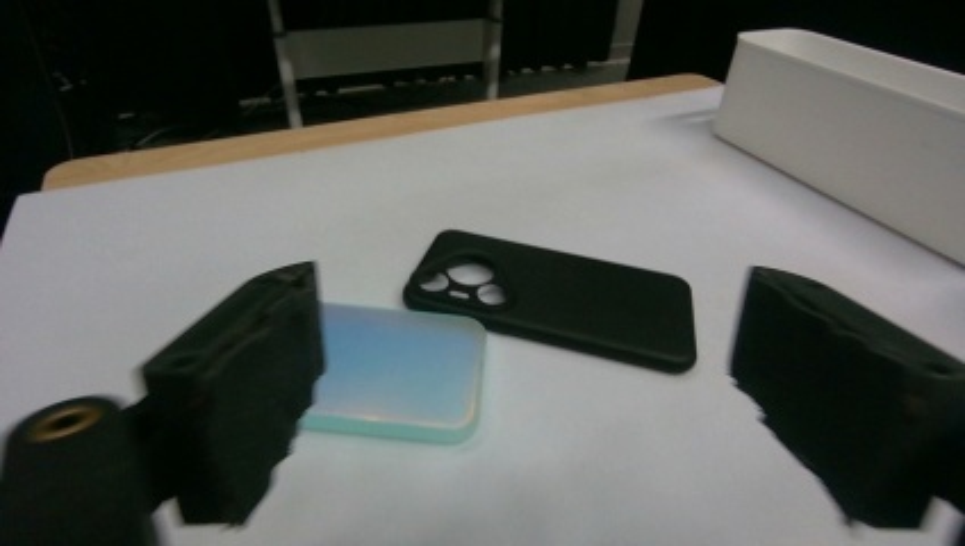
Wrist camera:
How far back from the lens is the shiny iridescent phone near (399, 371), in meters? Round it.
around 0.24 m
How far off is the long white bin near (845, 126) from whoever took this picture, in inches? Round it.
around 15 in
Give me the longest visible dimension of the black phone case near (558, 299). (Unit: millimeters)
around 163 mm
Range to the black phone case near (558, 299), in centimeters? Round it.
around 28 cm
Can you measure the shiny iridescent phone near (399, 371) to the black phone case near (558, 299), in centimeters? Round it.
around 10 cm
